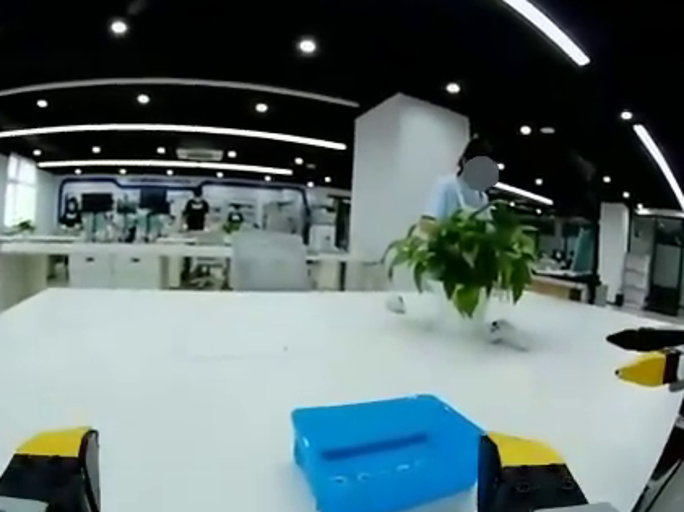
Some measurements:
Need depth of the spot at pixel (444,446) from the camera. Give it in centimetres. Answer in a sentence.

In this image, the depth of the spot at pixel (444,446) is roughly 31.9 centimetres.

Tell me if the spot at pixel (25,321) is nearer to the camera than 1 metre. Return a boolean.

true

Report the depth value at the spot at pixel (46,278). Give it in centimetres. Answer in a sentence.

In this image, the depth of the spot at pixel (46,278) is roughly 281.0 centimetres.

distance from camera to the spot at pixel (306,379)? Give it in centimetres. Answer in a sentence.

The spot at pixel (306,379) is at a depth of 50.4 centimetres.

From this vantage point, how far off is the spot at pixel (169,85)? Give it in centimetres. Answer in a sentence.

The range from the camera to the spot at pixel (169,85) is 329.3 centimetres.

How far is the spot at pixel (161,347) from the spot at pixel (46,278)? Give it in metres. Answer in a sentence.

The spot at pixel (161,347) and the spot at pixel (46,278) are 3.756 metres apart.

